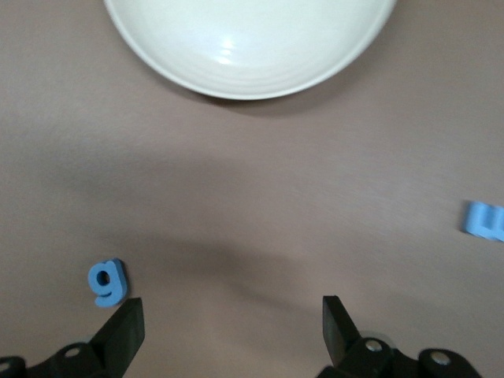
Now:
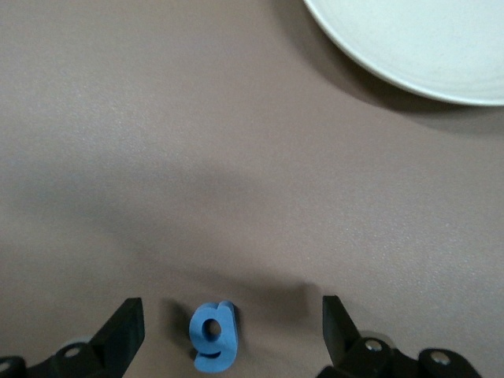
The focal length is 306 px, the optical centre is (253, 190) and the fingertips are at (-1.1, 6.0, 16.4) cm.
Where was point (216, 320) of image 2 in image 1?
[106, 271]
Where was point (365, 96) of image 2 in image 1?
[194, 96]
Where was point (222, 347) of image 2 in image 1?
[112, 289]
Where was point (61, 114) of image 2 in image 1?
out of view
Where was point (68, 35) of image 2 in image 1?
out of view
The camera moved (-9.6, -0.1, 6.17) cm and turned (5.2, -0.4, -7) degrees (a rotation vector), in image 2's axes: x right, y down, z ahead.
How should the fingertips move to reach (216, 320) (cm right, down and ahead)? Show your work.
Same point in image 1: (106, 271)
Lens distortion: small
Corrected for the turn = (106, 271) rotated by (-5.2, 0.4, 7) degrees = (94, 282)
Parallax in x = 94 - 216 = -122 px
Pixels from centre = 94 - 253 = -159 px
Depth = (focal length · move right - pixels from centre · move ahead) / parallax = (306 · (-9.6) - (-159) · 6.17) / (-122) = (-2937.6 - (-981.03)) / (-122) = -1956.57 / (-122) = 16.0 cm
Right of the camera = (x - centre x) · depth / focal length = (216 - 253) · 16.0 / 306 = -1.9 cm
Down from the camera = (y - centre y) · depth / focal length = (320 - 190) · 16.0 / 306 = 6.8 cm
From the fingertips = (right, down, depth) - fingertips = (-1.9, 6.8, 16.0) - (-1.1, 6.0, 16.4) = (-0.8, 0.8, -0.4) cm
Between the fingers? yes
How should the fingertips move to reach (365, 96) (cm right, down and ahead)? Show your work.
Same point in image 1: (194, 96)
Lens distortion: small
Corrected for the turn = (194, 96) rotated by (-5.2, 0.4, 7) degrees = (208, 120)
Parallax in x = 208 - 365 = -157 px
Pixels from centre = 208 - 253 = -45 px
Depth = (focal length · move right - pixels from centre · move ahead) / parallax = (306 · (-9.6) - (-45) · 6.17) / (-157) = (-2937.6 - (-277.65)) / (-157) = -2659.95 / (-157) = 16.9 cm
Right of the camera = (x - centre x) · depth / focal length = (365 - 253) · 16.9 / 306 = 6.2 cm
Down from the camera = (y - centre y) · depth / focal length = (96 - 190) · 16.9 / 306 = -5.2 cm
From the fingertips = (right, down, depth) - fingertips = (6.2, -5.2, 16.9) - (-1.1, 6.0, 16.4) = (7.3, -11.2, 0.5) cm
Between the fingers? no
